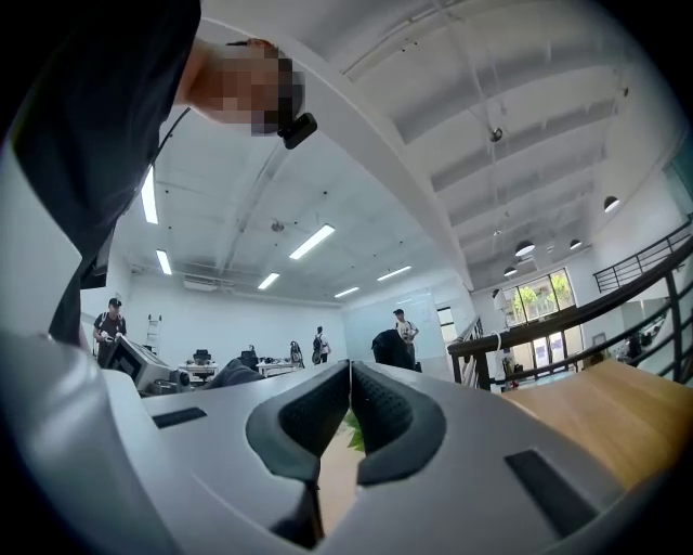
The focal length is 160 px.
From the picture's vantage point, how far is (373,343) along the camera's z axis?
80.03 inches

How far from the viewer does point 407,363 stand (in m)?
2.02

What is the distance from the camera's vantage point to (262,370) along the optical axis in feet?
8.68

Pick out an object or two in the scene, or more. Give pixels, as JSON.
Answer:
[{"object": "plant", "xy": [356, 437]}]
